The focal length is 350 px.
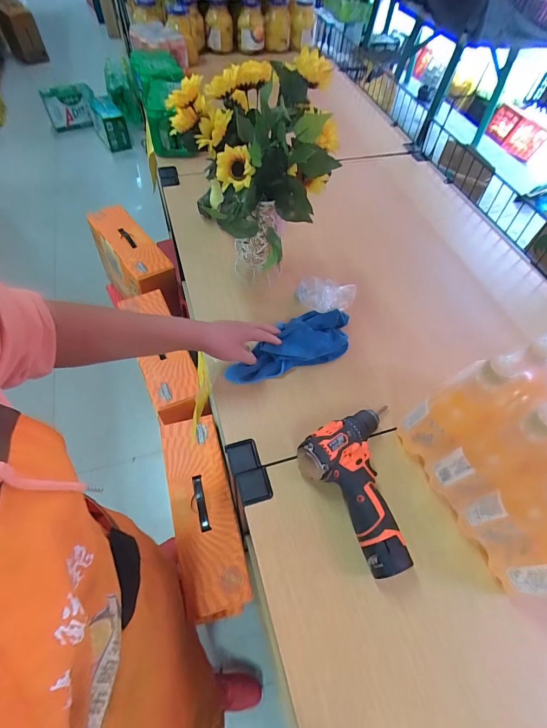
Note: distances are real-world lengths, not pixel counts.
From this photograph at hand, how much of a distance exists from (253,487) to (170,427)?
15.86 inches

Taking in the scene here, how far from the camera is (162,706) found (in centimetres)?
37.5

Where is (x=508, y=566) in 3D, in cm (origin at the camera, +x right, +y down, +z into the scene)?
(29.2, 25.2, 43.5)

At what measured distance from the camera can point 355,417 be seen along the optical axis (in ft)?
1.800

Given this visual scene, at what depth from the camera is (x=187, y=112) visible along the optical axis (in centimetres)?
49.3

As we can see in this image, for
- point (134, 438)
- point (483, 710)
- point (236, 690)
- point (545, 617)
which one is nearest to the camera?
point (483, 710)

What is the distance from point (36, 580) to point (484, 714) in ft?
1.642

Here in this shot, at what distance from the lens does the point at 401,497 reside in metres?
0.512

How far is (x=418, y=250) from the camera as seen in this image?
2.920 feet

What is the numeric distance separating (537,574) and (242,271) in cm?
67.2

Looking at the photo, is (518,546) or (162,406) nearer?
(518,546)

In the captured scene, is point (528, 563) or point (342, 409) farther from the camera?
point (342, 409)

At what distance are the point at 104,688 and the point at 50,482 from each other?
166 mm

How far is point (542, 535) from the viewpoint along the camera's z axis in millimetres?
391

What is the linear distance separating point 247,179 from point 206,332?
220mm

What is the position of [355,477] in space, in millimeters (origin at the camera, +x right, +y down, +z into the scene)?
(114, 159, 488)

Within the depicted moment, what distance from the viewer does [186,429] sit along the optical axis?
851mm

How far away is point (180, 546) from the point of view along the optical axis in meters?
0.723

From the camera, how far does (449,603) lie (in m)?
0.457

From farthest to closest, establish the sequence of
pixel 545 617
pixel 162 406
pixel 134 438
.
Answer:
pixel 134 438 → pixel 162 406 → pixel 545 617

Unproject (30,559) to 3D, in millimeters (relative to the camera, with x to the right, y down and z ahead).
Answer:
(-156, 125, 224)

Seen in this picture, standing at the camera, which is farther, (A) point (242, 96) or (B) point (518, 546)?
(A) point (242, 96)

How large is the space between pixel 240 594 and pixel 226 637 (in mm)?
599
